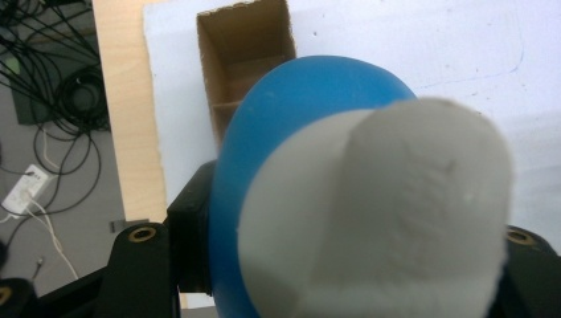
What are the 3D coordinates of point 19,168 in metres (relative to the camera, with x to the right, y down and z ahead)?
(-1.020, 0.037, 1.111)

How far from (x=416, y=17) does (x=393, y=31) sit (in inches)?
1.66

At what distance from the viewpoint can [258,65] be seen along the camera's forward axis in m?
0.46

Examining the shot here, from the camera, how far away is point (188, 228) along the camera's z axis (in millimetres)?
82

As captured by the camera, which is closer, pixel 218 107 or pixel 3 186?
pixel 218 107

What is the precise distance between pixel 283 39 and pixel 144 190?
0.34 meters

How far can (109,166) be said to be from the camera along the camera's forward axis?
1.11 m

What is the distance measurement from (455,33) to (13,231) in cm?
157.4

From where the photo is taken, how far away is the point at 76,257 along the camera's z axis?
3.693ft

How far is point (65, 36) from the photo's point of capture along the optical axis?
1041 mm

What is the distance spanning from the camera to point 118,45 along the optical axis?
48.4 cm

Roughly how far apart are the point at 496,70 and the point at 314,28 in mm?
300

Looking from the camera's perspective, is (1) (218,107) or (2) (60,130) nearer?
(1) (218,107)

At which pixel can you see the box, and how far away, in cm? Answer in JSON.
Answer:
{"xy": [245, 53], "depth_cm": 42.7}

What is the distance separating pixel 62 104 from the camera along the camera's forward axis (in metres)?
1.05

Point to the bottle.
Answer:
(298, 119)

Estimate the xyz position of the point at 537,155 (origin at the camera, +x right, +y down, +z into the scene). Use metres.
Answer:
(0.411, -0.006, 0.455)

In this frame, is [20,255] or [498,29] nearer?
[498,29]

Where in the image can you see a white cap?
[377, 212]

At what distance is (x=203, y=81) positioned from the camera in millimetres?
472
